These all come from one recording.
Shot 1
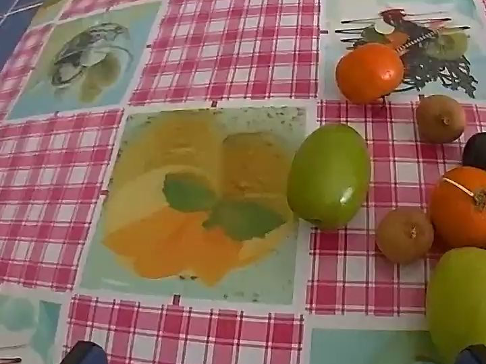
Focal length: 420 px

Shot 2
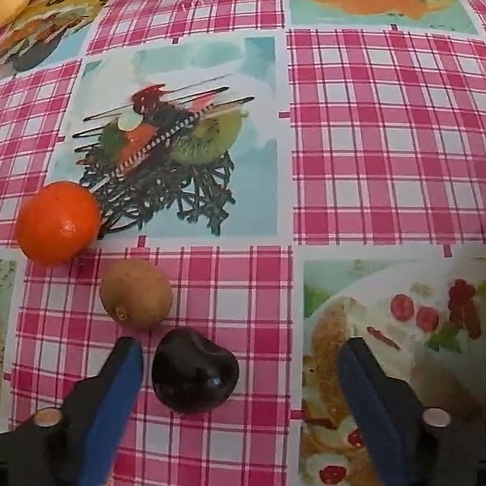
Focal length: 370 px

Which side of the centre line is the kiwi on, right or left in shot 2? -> Left.
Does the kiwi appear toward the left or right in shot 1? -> Right.
